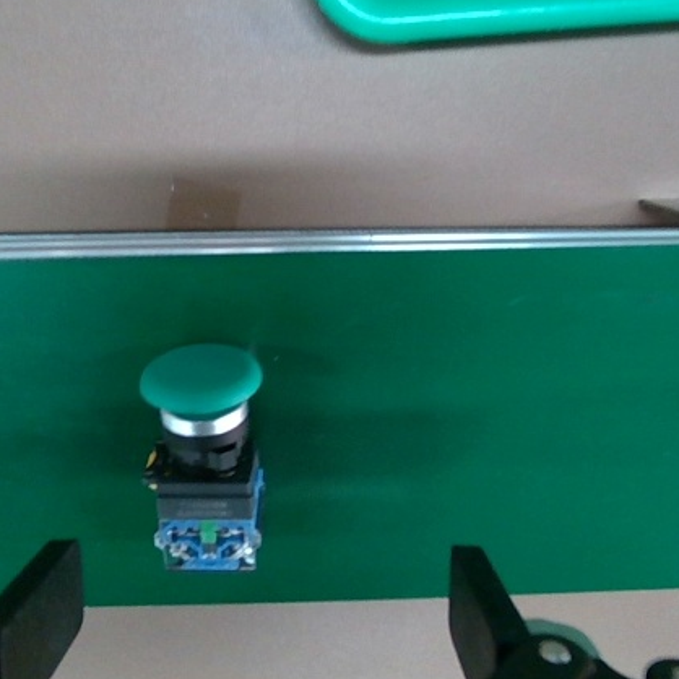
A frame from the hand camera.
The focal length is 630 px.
Q1. Distance and direction, both horizontal and vertical, from the gripper's aim to the green button at [203, 380] (cm)?
A1. 2.4 to the left / 3.9 up

Q2. Please estimate how far the green button at [203, 380] lies ahead of the gripper tips along its pointing axis. Give it in cm. Digits only.
A2. 4.4

Q3. How much more must the gripper move forward for its fingers to be level with the bright metal rail at [278, 239] (cm)? Digits only.
A3. 5.7

